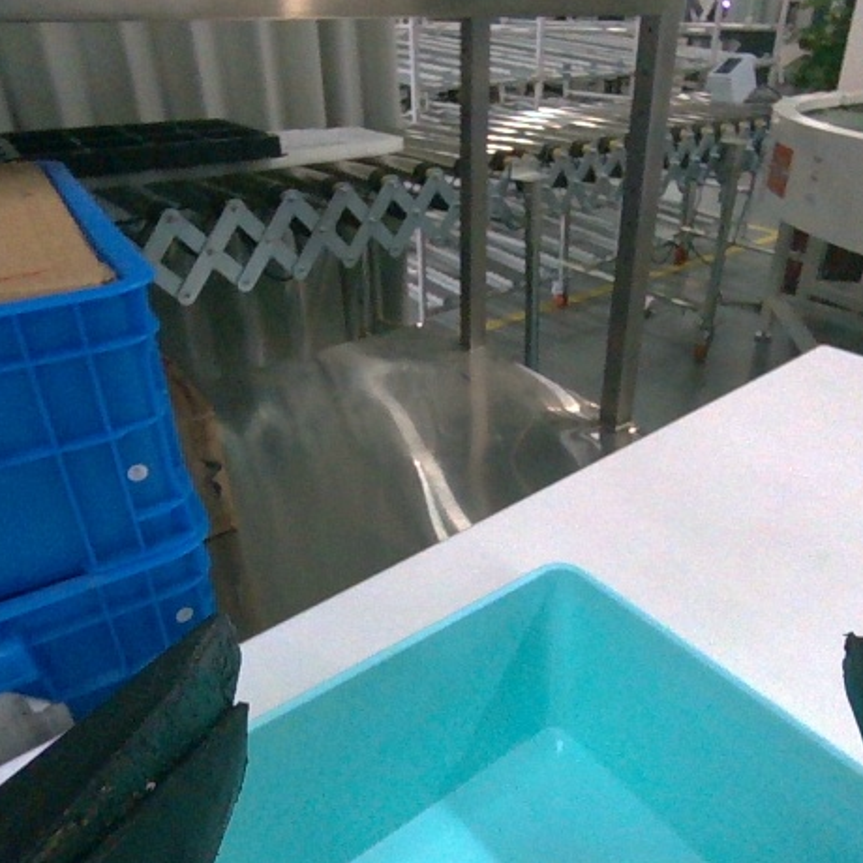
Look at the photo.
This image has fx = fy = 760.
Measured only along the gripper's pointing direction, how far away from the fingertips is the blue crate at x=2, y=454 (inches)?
9.9 in.
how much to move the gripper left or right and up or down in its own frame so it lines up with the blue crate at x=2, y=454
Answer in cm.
25.1 cm left and 12.3 cm down.
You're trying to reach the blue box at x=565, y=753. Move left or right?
Right.
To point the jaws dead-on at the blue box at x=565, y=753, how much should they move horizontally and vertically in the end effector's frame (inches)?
1.2 in right and 9.9 in down.
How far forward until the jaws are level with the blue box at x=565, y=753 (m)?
0.174 m.
